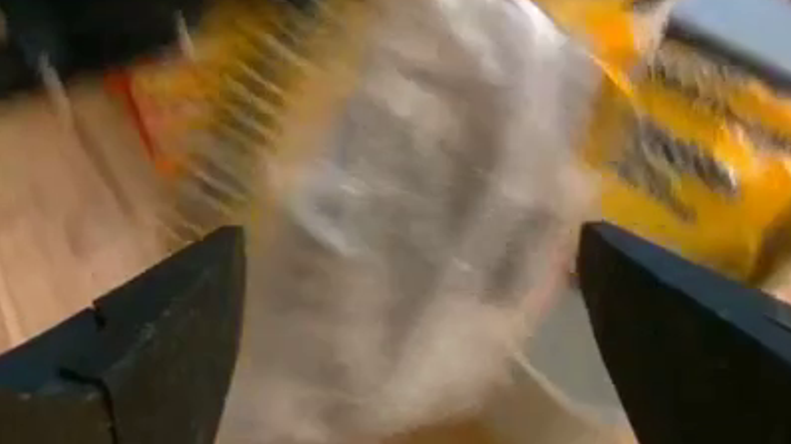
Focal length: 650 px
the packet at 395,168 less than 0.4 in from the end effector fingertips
No.

